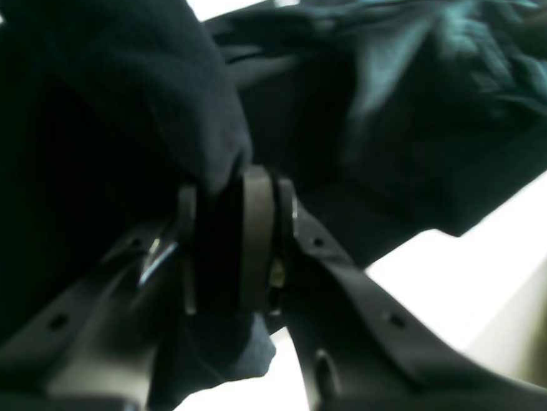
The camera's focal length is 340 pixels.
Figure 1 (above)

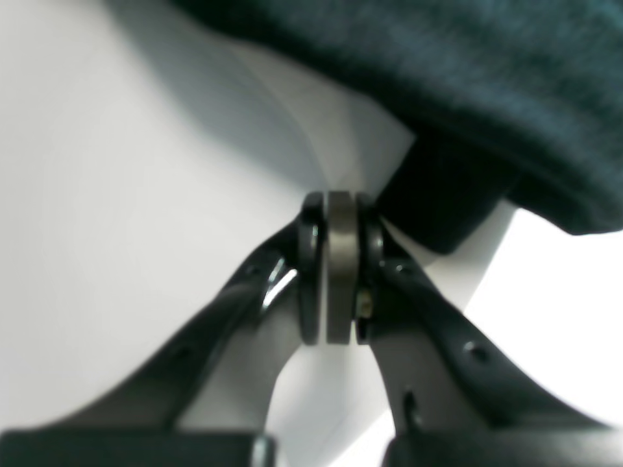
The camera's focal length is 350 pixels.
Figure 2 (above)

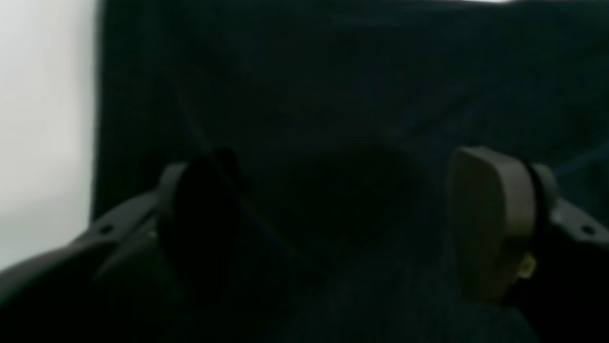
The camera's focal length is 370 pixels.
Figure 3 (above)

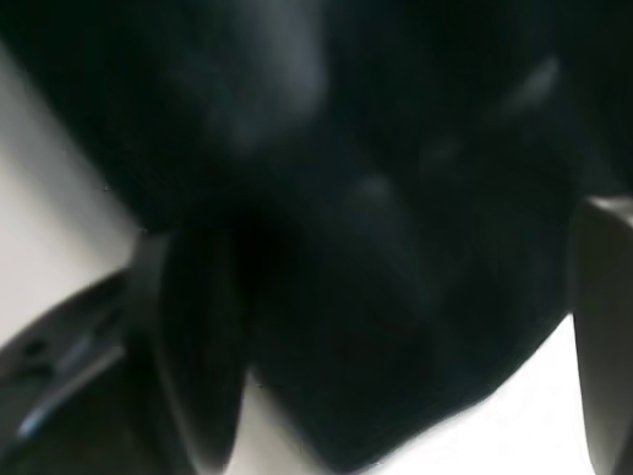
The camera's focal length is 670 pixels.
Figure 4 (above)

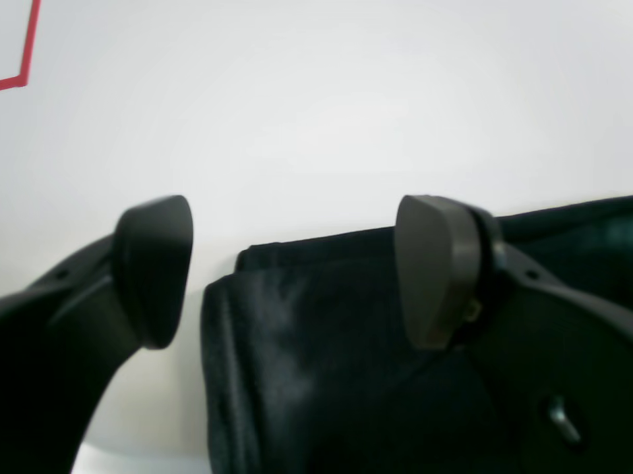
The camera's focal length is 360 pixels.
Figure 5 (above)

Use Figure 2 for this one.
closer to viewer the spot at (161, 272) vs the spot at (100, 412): The spot at (100, 412).
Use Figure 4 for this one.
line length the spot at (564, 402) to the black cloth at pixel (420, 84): 8.8 centimetres.
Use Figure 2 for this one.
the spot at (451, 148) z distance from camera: 10.8 centimetres.
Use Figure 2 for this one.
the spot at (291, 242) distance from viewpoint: 9.5 centimetres.
